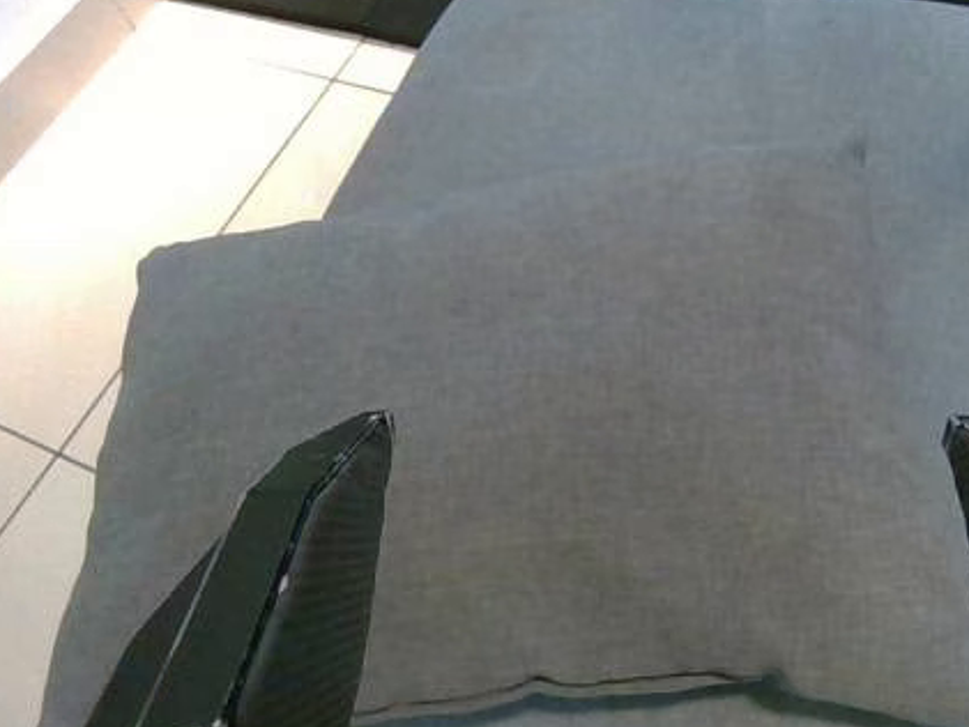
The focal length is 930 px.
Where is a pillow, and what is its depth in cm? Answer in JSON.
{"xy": [654, 493], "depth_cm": 32.5}
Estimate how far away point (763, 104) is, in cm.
56.0
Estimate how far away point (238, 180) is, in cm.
110.2
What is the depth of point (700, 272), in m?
0.375
